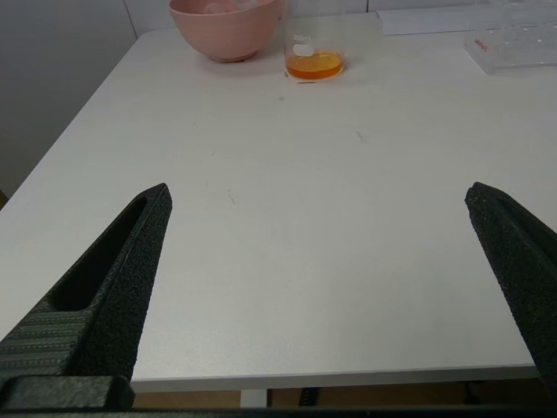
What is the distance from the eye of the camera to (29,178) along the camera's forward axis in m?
0.364

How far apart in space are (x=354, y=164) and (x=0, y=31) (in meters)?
0.672

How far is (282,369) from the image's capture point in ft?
0.691

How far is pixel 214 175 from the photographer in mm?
340

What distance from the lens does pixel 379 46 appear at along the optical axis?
49.0cm

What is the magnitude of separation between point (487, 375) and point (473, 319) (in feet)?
0.103

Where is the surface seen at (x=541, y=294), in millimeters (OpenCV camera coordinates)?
(59, 19, 82)

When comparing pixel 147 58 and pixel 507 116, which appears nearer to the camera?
pixel 507 116

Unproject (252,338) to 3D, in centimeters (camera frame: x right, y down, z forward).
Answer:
(-1.5, 7.8, 22.6)

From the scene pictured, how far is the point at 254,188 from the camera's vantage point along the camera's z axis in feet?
1.055

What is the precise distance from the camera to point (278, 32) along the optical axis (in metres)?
0.559

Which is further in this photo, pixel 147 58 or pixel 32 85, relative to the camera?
pixel 32 85

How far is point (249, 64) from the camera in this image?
0.494 metres

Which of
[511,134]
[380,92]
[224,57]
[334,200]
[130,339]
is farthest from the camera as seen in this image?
[224,57]

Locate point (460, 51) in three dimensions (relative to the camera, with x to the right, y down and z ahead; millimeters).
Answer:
(230, -198, 459)

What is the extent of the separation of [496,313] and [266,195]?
0.185 m

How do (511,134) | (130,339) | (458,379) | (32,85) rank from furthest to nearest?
(32,85) → (511,134) → (458,379) → (130,339)

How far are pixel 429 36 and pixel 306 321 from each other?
1.460 feet

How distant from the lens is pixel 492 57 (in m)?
0.418

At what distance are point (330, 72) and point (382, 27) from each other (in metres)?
0.154

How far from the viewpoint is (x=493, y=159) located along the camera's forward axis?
1.036 ft

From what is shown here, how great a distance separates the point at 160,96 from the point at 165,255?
0.825ft

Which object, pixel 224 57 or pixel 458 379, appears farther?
pixel 224 57
